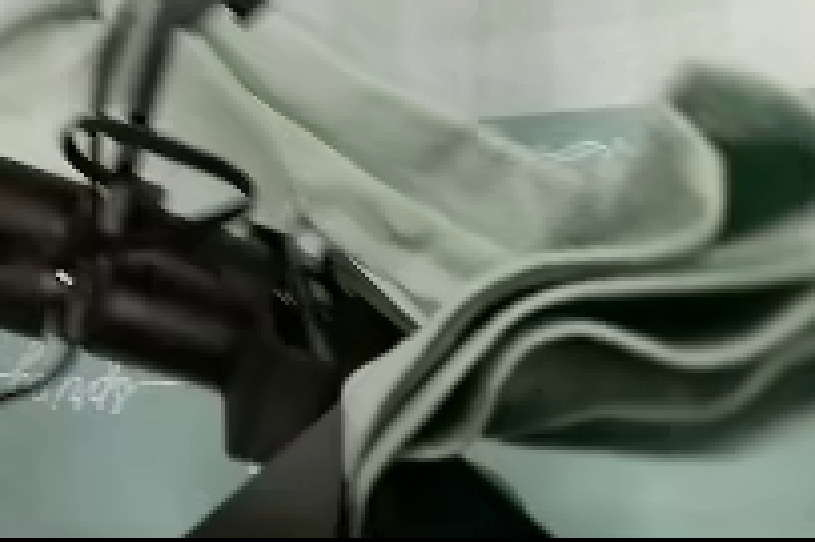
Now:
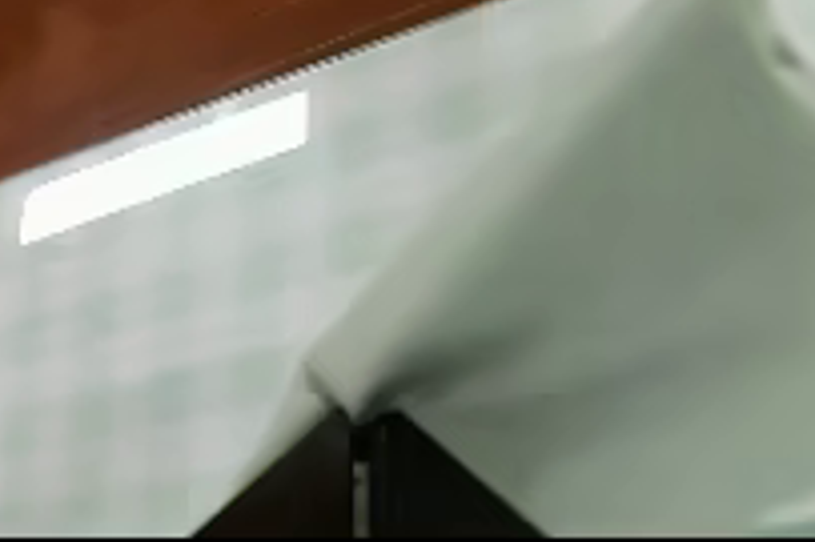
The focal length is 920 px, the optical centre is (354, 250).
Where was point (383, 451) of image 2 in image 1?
on the gripper
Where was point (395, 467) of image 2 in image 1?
on the gripper
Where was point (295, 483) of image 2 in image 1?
on the gripper
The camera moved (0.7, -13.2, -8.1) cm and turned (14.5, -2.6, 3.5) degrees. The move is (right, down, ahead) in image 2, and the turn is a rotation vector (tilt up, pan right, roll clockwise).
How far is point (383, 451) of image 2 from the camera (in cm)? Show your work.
Same point in image 1: it moves with the camera, so can't triangulate
Depth by eye ≈ 16.9 cm
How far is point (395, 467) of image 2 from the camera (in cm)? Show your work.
Same point in image 1: it moves with the camera, so can't triangulate
Depth by eye ≈ 16.0 cm
